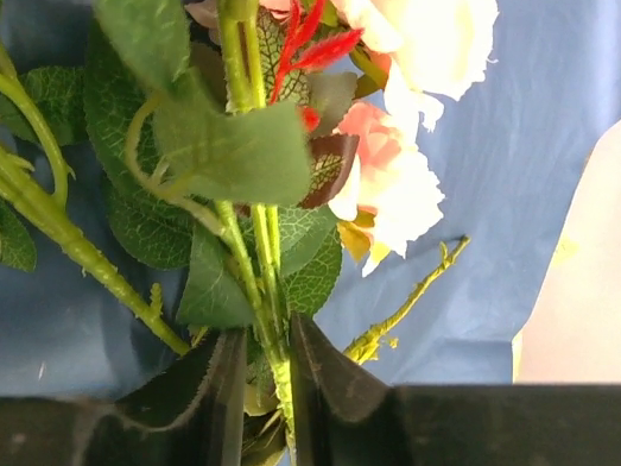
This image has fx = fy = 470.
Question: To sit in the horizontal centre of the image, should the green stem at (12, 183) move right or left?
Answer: Right.

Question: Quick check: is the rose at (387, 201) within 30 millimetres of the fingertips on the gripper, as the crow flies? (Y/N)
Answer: N.

